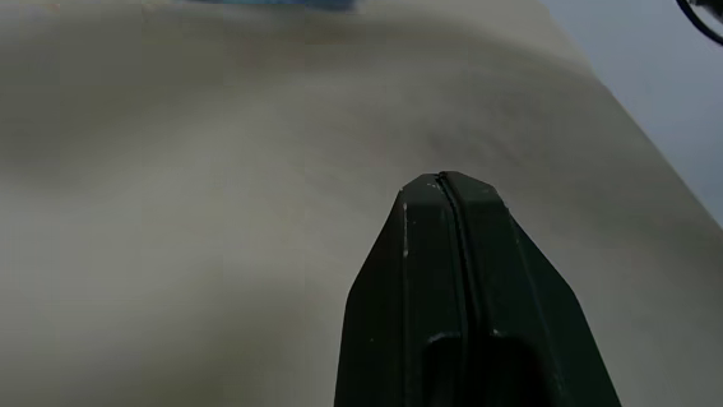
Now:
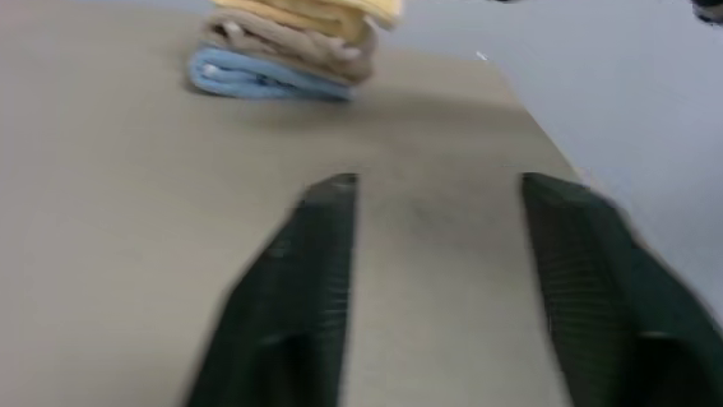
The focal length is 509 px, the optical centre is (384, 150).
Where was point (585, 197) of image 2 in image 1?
on the gripper
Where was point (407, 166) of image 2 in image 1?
[422, 88]
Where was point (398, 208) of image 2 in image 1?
[410, 139]
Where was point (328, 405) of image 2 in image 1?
on the gripper
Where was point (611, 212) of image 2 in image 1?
on the gripper
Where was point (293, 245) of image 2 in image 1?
on the gripper
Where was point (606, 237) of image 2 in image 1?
on the gripper
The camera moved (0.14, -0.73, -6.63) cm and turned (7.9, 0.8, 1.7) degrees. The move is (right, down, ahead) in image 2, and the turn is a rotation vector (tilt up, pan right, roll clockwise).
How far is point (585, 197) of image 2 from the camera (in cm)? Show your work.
Same point in image 1: it moves with the camera, so can't triangulate
Depth by eye: about 8.1 cm
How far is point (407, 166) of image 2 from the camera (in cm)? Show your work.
Same point in image 1: (422, 88)
Lens distortion: small
Without the rotation = (422, 88) rotated by (-7.9, -0.8, -1.7) degrees = (414, 158)
Parallax in y = 158 - 166 = -8 px, too small to triangulate
Depth by eye: about 39.3 cm
